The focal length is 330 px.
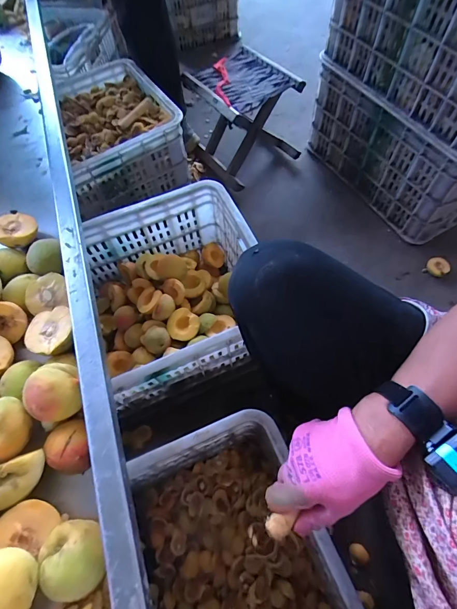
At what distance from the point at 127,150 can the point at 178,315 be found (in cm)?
43.1

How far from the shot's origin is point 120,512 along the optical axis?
291 millimetres

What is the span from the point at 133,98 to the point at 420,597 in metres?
1.143

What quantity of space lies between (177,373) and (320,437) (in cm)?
34.4

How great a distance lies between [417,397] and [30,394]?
38.8 cm

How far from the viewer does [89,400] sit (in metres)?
0.338

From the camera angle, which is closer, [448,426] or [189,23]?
[448,426]

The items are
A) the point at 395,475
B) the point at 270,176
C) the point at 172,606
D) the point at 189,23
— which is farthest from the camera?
the point at 189,23

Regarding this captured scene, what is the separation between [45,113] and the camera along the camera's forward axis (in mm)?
585

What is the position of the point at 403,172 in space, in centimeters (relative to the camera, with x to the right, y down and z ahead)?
(43.4, -32.6, 81.7)

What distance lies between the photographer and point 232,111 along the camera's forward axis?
863 millimetres

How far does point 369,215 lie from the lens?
96.9 centimetres

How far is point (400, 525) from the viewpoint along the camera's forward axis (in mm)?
327

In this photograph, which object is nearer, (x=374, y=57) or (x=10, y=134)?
(x=10, y=134)

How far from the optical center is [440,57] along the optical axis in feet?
2.038

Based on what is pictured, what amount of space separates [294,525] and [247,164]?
1070mm

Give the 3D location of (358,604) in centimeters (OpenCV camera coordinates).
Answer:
(15.0, 34.5, 38.0)

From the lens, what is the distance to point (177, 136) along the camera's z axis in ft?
2.804

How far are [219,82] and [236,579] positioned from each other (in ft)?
3.849

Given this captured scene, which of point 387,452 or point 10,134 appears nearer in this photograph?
point 387,452

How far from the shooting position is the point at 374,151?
34.00 inches

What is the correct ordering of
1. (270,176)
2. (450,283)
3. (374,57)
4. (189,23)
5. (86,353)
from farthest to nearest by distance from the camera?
(189,23)
(270,176)
(450,283)
(374,57)
(86,353)

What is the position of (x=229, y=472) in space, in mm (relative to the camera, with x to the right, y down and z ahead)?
(2, 332, 653)
